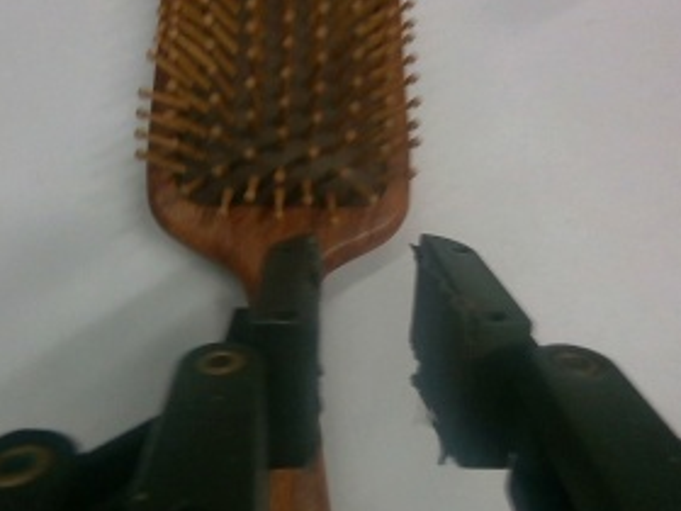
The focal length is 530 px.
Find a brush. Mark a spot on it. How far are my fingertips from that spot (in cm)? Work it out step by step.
Where the fingertips would meet: pixel (363, 298), depth ≈ 11.4 cm
Brush: pixel (278, 130), depth ≈ 15.8 cm
Ahead = object depth - fingertip depth = 15.8 - 11.4 = 4.4 cm
Right of the fingertips ≈ -2.2 cm
Down from the fingertips ≈ -4.7 cm
Distance = √(ahead² + right² + down²) = √(4.4² + (-2.2)² + (-4.7)²) = 6.8 cm
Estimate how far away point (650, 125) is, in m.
0.20
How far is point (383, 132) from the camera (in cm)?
16.8
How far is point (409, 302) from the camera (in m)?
0.17
